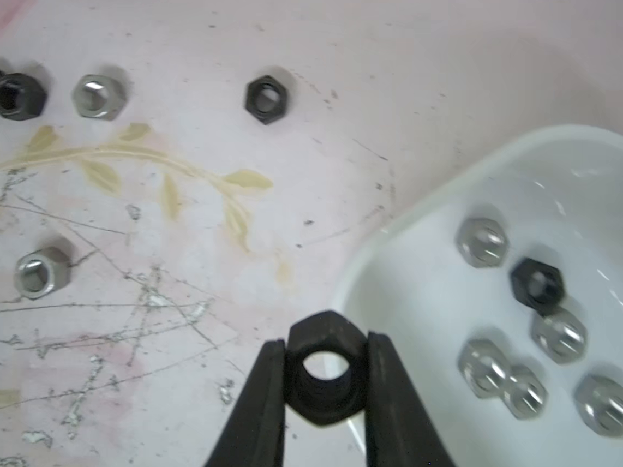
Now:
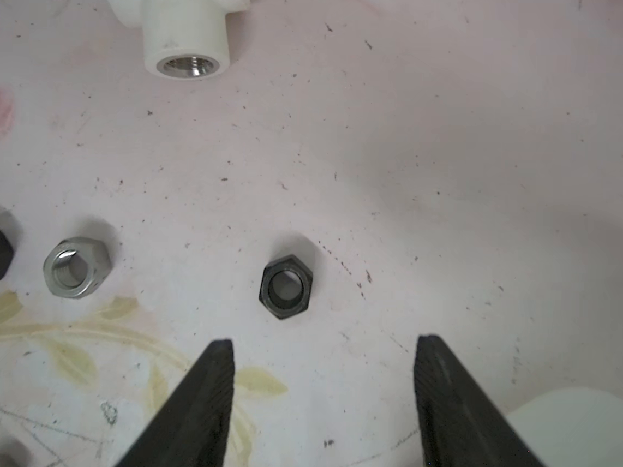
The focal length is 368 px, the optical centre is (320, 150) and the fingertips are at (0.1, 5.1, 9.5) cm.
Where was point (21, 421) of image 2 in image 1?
[64, 223]
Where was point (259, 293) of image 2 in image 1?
[245, 104]
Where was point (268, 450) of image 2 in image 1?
[260, 231]
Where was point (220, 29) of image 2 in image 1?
out of view
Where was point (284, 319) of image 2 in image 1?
[266, 126]
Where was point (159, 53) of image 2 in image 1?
out of view
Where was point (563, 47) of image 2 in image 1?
out of view
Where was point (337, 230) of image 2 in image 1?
[306, 59]
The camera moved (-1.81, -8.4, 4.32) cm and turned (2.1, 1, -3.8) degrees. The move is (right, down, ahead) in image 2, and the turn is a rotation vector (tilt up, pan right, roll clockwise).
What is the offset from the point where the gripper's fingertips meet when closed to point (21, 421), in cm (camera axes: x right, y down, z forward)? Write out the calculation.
Match in image 1: (64, 223)
Lens distortion: small
Corrected for the turn = (64, 223) rotated by (-2.1, -1, 3.8) degrees = (48, 220)
Shift in y = 220 - 421 = -201 px
Pixels from centre = 220 - 150 = 70 px
Depth = (focal length × move down - pixels from centre × move ahead) / shift = (368 × (-8.4) - 70 × 4.32) / (-201) = (-3091.2 - 302.4) / (-201) = -3393.6 / (-201) = 16.9 cm
Right of the camera ≈ -13.8 cm
Down from the camera ≈ 11.7 cm
From the fingertips = (right, down, depth) - fingertips = (-13.8, 11.7, 16.9) - (0.1, 5.1, 9.5) = (-13.9, 6.6, 7.4) cm
Is that point where the fingertips would close? no
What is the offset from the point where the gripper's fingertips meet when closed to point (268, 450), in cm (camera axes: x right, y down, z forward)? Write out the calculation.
Match in image 1: (260, 231)
Lens distortion: small
Corrected for the turn = (260, 231) rotated by (-2.1, -1, 3.8) degrees = (247, 241)
Shift in y = 241 - 450 = -209 px
Pixels from centre = 241 - 150 = 91 px
Depth = (focal length × move down - pixels from centre × move ahead) / shift = (368 × (-8.4) - 91 × 4.32) / (-209) = (-3091.2 - 393.12) / (-209) = -3484.32 / (-209) = 16.7 cm
Right of the camera ≈ -2.4 cm
Down from the camera ≈ 12.8 cm
From the fingertips = (right, down, depth) - fingertips = (-2.4, 12.8, 16.7) - (0.1, 5.1, 9.5) = (-2.5, 7.7, 7.2) cm
Is that point where the fingertips would close? no
